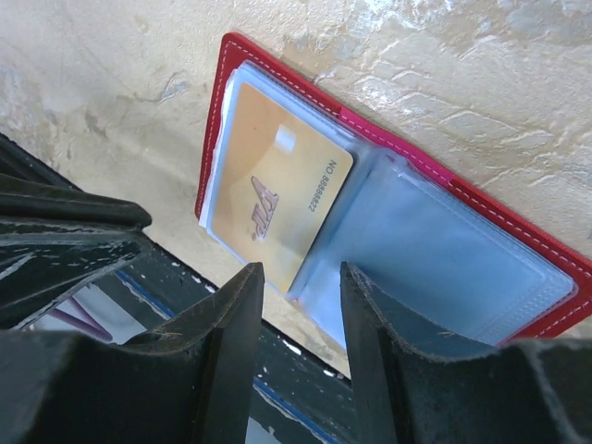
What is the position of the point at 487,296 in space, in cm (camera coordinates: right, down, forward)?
(5.9, 2.2, 11.6)

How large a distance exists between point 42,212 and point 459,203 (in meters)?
0.140

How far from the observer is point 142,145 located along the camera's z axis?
0.212m

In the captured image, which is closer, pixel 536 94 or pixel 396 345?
pixel 396 345

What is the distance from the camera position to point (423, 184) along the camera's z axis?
0.116m

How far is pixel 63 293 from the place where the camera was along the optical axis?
13.7 cm

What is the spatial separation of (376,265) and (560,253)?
2.28 inches

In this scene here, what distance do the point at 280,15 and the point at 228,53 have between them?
0.029 metres

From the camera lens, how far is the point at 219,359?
7.3cm

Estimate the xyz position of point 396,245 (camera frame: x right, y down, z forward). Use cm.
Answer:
(3.3, 0.6, 12.9)

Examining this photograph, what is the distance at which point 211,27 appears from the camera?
0.146m

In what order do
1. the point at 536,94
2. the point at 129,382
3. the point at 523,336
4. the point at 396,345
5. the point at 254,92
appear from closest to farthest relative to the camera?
the point at 129,382 < the point at 396,345 < the point at 536,94 < the point at 523,336 < the point at 254,92

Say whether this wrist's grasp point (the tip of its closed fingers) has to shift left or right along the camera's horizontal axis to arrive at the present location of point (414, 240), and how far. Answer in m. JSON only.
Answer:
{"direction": "right", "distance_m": 0.039}

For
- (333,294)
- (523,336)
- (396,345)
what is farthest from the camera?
(333,294)

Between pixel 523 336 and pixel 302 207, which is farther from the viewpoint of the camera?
pixel 302 207

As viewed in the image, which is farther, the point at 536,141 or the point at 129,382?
the point at 536,141

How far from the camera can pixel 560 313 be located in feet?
0.368

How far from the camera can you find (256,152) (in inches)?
5.87

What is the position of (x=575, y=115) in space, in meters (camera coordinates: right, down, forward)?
(0.071, -0.029, 0.093)

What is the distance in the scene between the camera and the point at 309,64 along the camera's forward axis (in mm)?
129

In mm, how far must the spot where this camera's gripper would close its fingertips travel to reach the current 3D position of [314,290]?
23

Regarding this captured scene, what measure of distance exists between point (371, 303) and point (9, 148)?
0.379 m

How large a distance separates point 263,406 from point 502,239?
219mm

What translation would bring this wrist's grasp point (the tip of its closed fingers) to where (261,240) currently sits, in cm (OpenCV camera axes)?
(-1.8, -1.2, 2.3)

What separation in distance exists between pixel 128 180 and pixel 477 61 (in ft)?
0.712

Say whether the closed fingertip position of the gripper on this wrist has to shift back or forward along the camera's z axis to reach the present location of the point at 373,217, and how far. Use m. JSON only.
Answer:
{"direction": "back", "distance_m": 0.019}

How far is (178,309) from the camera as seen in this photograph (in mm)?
279
